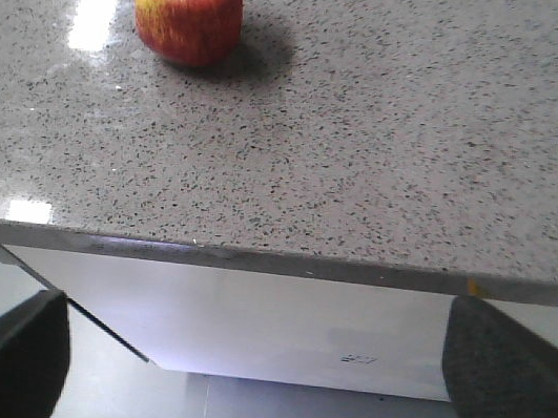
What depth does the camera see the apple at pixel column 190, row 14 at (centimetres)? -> roughly 29.6 centimetres
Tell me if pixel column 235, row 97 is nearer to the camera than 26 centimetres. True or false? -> false
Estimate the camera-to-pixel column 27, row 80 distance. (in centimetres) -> roughly 33.4 centimetres
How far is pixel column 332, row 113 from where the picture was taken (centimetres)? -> roughly 33.0 centimetres
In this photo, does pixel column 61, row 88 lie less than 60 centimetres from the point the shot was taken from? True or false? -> true
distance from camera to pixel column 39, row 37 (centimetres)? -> roughly 34.9 centimetres
